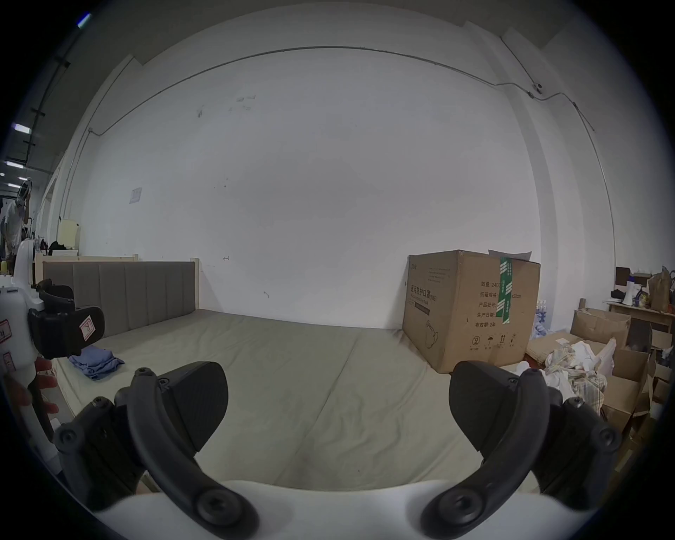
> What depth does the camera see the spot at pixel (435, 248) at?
1.26 m
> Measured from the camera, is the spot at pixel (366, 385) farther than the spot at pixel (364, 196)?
No
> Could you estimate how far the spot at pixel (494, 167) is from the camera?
1.20 m
